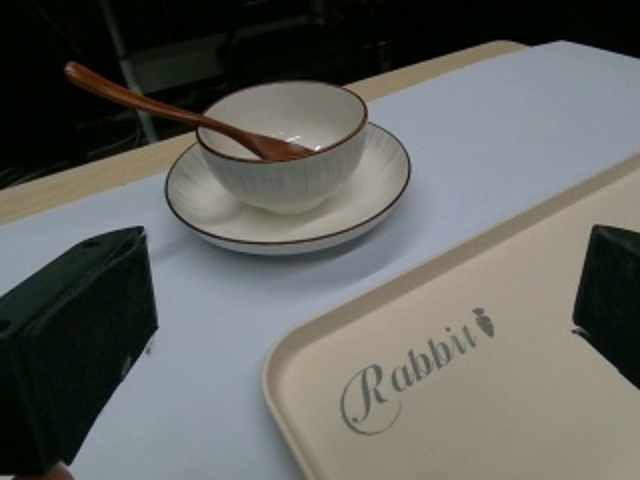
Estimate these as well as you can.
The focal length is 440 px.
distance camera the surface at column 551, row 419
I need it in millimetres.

Around 196 mm.

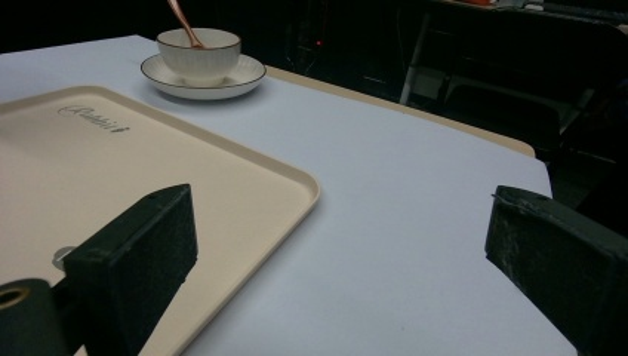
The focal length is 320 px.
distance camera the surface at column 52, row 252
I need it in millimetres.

Around 226 mm.

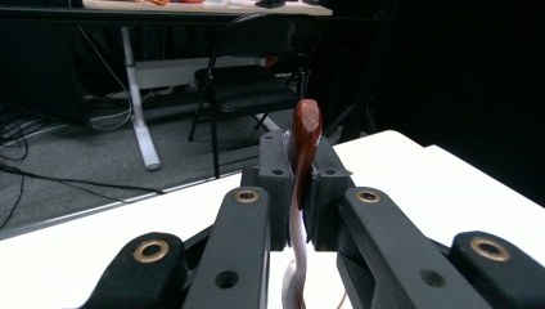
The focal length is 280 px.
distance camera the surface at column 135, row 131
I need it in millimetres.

Around 1509 mm.

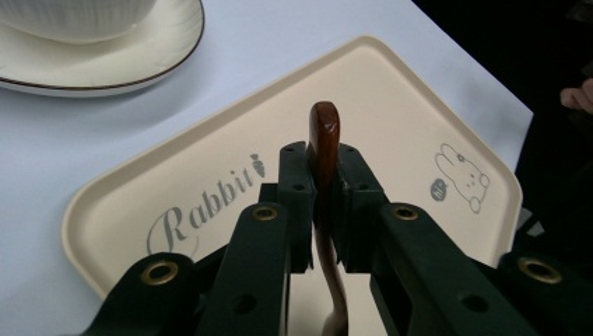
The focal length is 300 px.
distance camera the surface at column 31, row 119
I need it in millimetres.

Around 180 mm.

